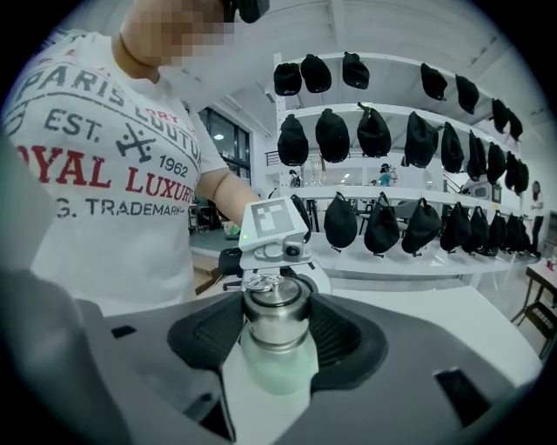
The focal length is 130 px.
Of the two, pixel x=240, y=154 and pixel x=337, y=293, the one nearest the camera is pixel x=337, y=293.
From pixel x=337, y=293 to pixel x=348, y=142 it is 58 cm.
Looking at pixel x=380, y=187 and pixel x=224, y=123, the camera sits closer to pixel x=380, y=187.
Taking depth into account, pixel x=216, y=112 and pixel x=240, y=154 are 198 cm apart.
When pixel x=216, y=112 and pixel x=348, y=142 are compared by distance to the camera, the closer is pixel x=348, y=142.
In camera coordinates, pixel x=229, y=341 has a depth of 7 cm.
The real-world distance between pixel x=380, y=187 and pixel x=229, y=341 is approximately 69 cm.
